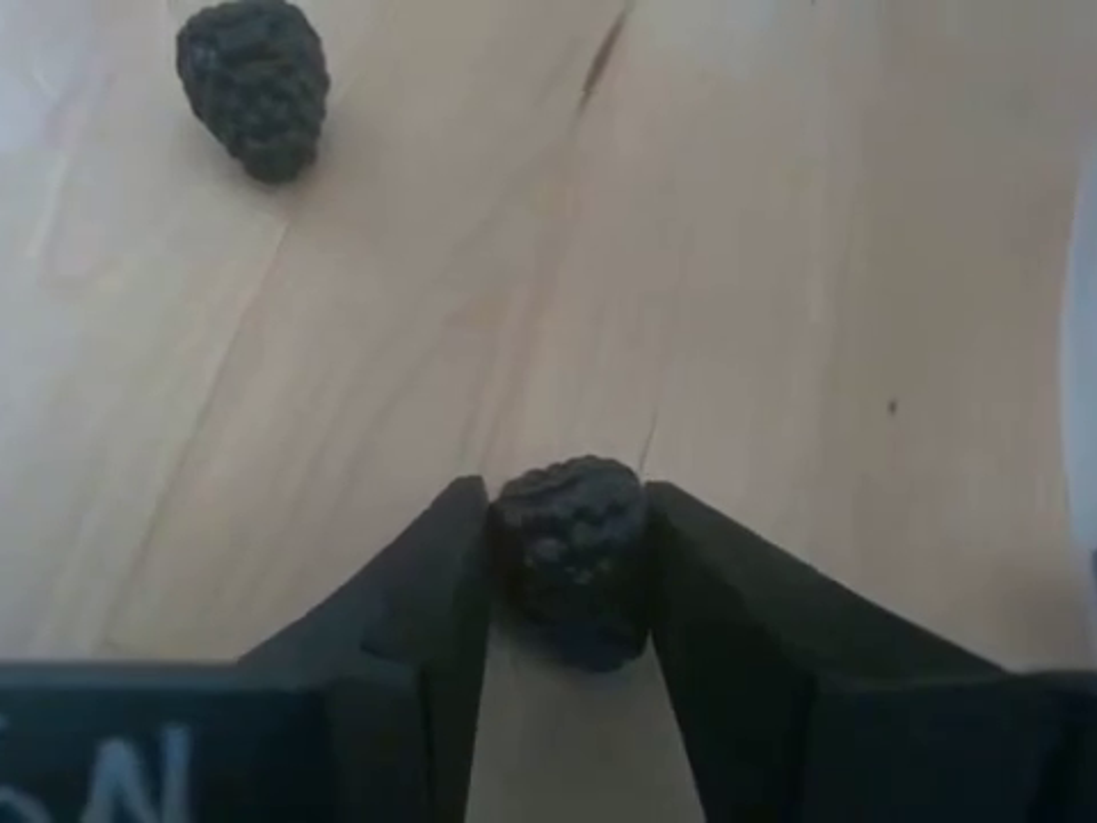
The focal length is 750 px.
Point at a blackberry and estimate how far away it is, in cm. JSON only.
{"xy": [247, 46], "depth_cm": 10.7}
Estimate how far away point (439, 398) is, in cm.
10.7
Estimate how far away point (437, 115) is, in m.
0.12
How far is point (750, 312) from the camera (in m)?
0.12
